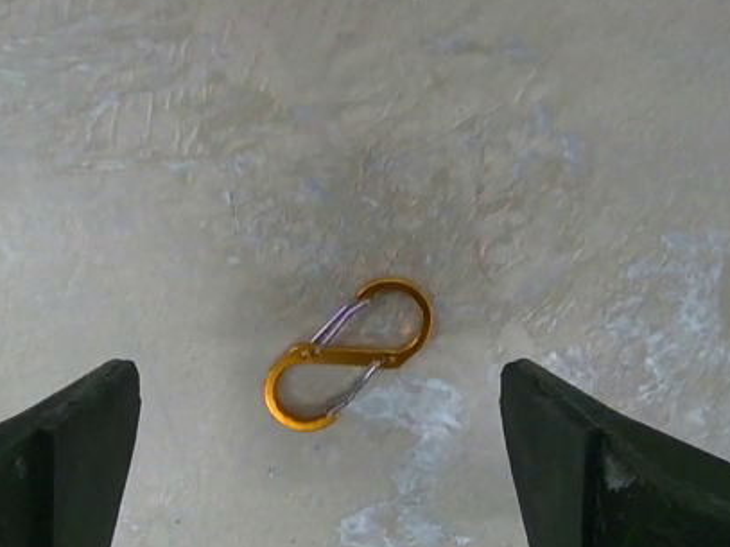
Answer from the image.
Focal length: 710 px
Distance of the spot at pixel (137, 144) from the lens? ~177 millimetres
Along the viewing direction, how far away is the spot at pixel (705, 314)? ~191 millimetres
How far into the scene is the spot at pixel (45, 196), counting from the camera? ~178 millimetres
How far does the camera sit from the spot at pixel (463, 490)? ~197 millimetres
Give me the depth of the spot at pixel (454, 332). ~189 millimetres
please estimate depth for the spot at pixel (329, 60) ~176 millimetres
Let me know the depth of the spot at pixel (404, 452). ~195 millimetres
